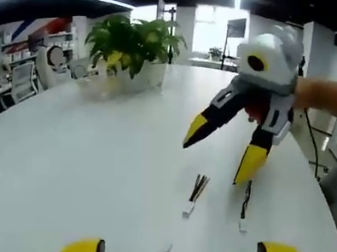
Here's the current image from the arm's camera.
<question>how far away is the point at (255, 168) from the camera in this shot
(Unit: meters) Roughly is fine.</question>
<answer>0.18</answer>
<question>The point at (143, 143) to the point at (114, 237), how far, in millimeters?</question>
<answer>200</answer>
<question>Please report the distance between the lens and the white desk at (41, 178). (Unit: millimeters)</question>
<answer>236</answer>
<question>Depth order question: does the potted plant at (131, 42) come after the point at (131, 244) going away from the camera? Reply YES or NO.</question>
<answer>YES.</answer>
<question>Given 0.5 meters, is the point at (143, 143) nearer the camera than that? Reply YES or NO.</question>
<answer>YES.</answer>
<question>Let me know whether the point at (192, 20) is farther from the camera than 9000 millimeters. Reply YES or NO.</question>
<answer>NO.</answer>
